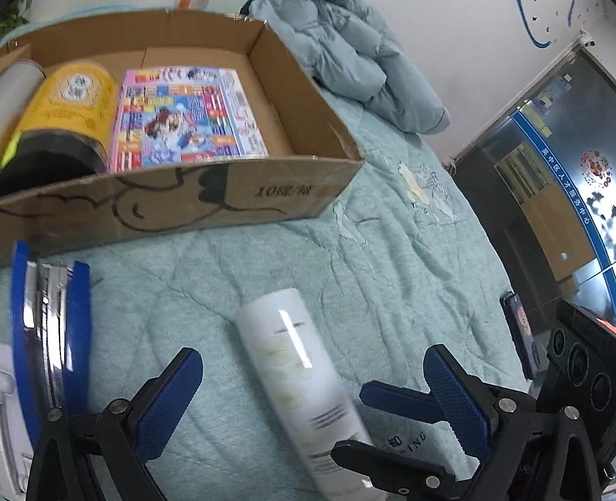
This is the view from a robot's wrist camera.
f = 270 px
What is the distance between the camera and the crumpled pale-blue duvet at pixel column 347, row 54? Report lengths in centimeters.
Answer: I'd estimate 41.2 cm.
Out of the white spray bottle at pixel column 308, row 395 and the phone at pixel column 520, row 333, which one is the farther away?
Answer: Farther: the phone
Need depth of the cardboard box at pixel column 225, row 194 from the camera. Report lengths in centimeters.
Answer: 17.4 cm from the camera.
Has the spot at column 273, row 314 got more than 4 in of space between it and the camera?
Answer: Yes
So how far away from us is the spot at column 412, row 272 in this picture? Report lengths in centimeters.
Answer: Looks like 30.3 cm.
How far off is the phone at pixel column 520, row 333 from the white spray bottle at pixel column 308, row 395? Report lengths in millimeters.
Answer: I'd say 492 mm.
